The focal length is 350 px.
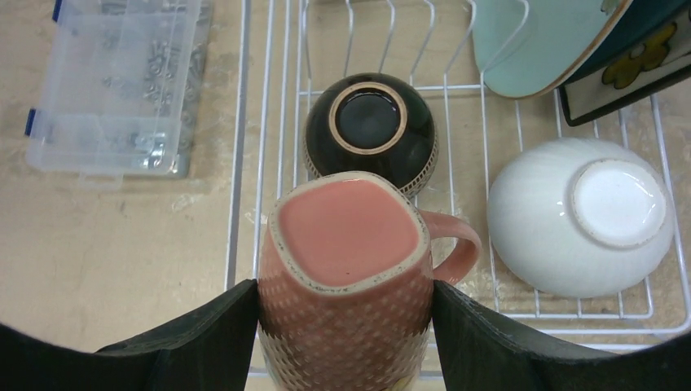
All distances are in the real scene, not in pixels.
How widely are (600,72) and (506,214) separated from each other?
134 mm

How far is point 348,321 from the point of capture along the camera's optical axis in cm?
10.4

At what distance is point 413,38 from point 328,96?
0.149m

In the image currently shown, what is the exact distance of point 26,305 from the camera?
1.099ft

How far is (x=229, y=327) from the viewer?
0.338ft

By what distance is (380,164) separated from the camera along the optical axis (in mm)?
244

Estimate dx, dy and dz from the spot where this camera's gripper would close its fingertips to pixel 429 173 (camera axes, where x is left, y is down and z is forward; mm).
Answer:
(-61, -56, 124)

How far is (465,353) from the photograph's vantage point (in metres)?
0.106

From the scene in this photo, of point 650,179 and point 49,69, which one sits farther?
point 49,69

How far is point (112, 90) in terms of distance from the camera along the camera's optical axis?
14.18 inches

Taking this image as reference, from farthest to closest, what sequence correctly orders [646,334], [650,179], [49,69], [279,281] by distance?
[49,69] > [646,334] > [650,179] > [279,281]

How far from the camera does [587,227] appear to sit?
20.4cm

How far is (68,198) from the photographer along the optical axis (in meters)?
0.351

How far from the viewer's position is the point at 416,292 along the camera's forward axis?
0.366 feet

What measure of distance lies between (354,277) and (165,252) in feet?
0.937

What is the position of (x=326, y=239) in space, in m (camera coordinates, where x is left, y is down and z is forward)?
(0.008, 0.013, 0.116)

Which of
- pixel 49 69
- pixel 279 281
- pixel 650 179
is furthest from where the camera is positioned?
pixel 49 69

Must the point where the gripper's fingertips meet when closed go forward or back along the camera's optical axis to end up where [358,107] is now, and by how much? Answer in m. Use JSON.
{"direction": "forward", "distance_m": 0.097}

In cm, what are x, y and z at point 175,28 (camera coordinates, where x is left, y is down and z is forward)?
(17.1, -16.6, 34.0)

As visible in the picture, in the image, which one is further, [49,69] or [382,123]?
[49,69]

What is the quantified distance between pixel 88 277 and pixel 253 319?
0.302 metres

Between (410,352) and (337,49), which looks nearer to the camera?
(410,352)

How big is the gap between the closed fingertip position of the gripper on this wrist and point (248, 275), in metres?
0.198

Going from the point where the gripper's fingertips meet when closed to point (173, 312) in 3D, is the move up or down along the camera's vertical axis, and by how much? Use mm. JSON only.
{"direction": "down", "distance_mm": 66}

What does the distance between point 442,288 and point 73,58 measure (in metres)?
0.410

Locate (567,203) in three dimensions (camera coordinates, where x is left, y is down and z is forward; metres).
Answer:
(-0.130, 0.002, 0.211)
